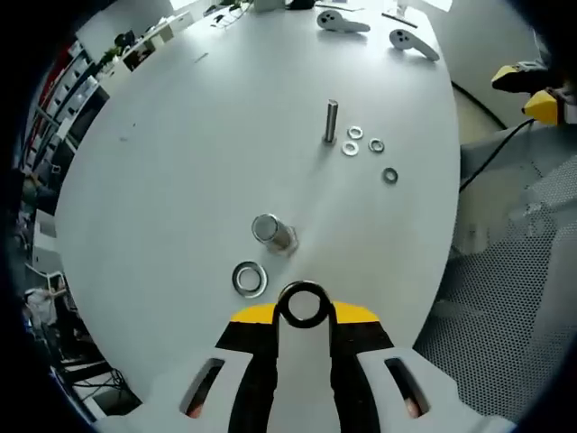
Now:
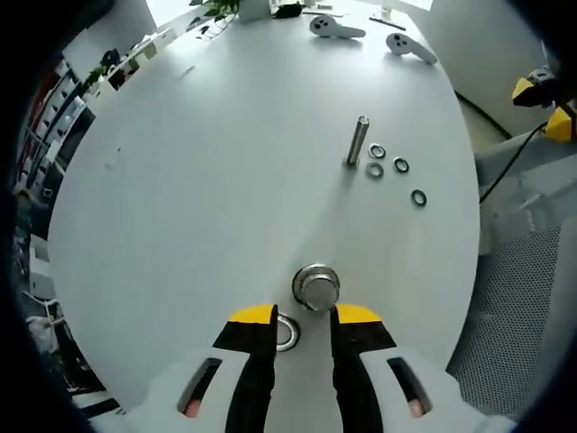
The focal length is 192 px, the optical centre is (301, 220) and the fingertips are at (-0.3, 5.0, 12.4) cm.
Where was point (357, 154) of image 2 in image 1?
[333, 133]
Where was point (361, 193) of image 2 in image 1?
[335, 170]
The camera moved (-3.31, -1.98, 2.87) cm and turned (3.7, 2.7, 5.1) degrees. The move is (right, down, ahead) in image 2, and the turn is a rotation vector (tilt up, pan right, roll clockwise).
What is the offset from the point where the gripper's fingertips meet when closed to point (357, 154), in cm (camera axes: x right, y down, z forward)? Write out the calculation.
Same point in image 1: (333, 133)
Lens distortion: small
Without the rotation = (333, 133) rotated by (-3.7, -2.7, -5.1) degrees = (316, 146)
Parallax in x = 316 - 357 = -41 px
Pixels from centre = 316 - 301 = 15 px
Depth = (focal length × move right - pixels from centre × move ahead) / parallax = (192 × (-3.31) - 15 × 2.87) / (-41) = (-635.52 - 43.05) / (-41) = -678.57 / (-41) = 16.6 cm
Right of the camera ≈ 5.2 cm
Down from the camera ≈ -6.2 cm
From the fingertips = (right, down, depth) - fingertips = (5.2, -6.2, 16.6) - (-0.3, 5.0, 12.4) = (5.5, -11.2, 4.2) cm
Between the fingers? no
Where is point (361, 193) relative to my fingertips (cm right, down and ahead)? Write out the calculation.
Same point in image 1: (335, 170)
Lens distortion: small
Without the rotation = (335, 170) rotated by (-3.7, -2.7, -5.1) degrees = (321, 181)
Parallax in x = 321 - 361 = -40 px
Pixels from centre = 321 - 301 = 20 px
Depth = (focal length × move right - pixels from centre × move ahead) / parallax = (192 × (-3.31) - 20 × 2.87) / (-40) = (-635.52 - 57.4) / (-40) = -692.92 / (-40) = 17.3 cm
Right of the camera ≈ 5.6 cm
Down from the camera ≈ -2.6 cm
From the fingertips = (right, down, depth) - fingertips = (5.6, -2.6, 17.3) - (-0.3, 5.0, 12.4) = (5.9, -7.6, 4.9) cm
Between the fingers? no
